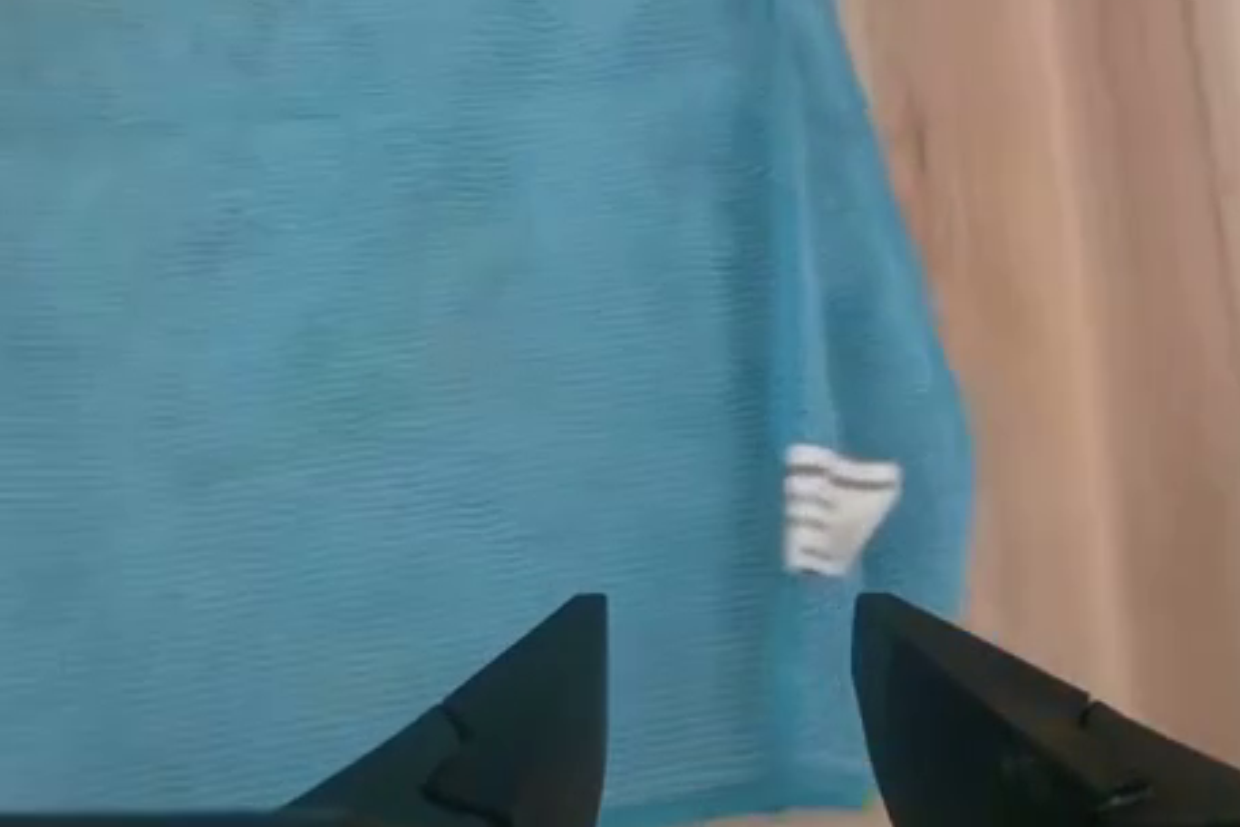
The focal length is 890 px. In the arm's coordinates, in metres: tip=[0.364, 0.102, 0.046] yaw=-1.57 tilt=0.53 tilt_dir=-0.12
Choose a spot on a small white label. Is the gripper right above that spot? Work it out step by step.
Small white label: pixel (838, 510)
Where the gripper would land: (681, 622)
Error right in the image ≈ 0.031 m
Error up in the image ≈ 0.021 m
Image right, in the arm's axes = (cos(yaw), sin(yaw)) = (cos(-1.57), sin(-1.57)) = (0.001, -1.000)
Image up, in the arm's axes = (-sin(yaw), cos(yaw)) = (1.000, 0.001)
Move = error right × image right + error up × image up = 0.031 × (0.001, -1.000) + 0.021 × (1.000, 0.001) = (0.021, -0.031) m
Goal = tip + move = (0.364, 0.102) + (0.021, -0.031) = (0.385, 0.071) m
Distance to move = √(0.021² + (-0.031)²) = 0.037 m
Lined up (within 0.02 m)? 0.037 ≥ 0.02, so no
